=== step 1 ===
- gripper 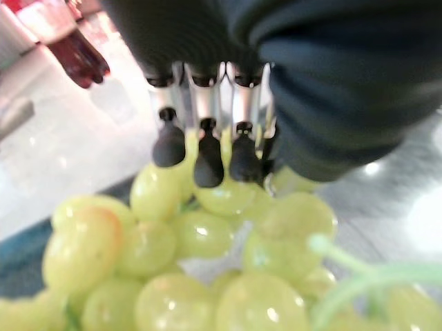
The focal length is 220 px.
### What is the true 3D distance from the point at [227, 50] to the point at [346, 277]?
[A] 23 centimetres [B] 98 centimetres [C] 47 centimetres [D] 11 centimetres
D

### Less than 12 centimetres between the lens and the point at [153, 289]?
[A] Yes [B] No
A

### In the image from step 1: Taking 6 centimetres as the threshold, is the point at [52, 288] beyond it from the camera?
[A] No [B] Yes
B

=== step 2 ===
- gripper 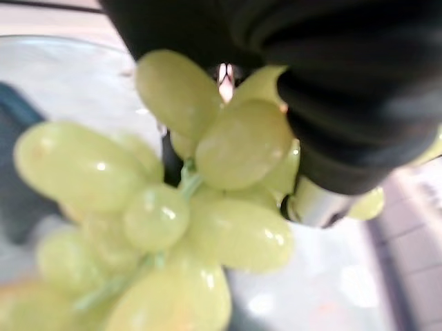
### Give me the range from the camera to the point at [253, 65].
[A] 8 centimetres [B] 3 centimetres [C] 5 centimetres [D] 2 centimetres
A

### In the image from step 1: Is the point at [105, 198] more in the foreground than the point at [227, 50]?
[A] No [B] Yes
A

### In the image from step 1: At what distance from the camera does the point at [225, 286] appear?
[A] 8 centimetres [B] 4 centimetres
A

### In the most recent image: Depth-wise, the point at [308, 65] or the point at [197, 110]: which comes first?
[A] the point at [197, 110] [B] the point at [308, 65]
B

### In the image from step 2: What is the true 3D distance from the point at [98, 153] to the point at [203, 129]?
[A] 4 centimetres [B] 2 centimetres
A

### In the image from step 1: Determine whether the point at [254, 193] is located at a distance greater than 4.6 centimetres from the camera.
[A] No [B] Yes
B

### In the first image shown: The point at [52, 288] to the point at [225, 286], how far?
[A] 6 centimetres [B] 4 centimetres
A

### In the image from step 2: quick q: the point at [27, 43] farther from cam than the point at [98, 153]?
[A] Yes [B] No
A

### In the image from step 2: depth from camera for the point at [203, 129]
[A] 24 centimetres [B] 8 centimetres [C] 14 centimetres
B

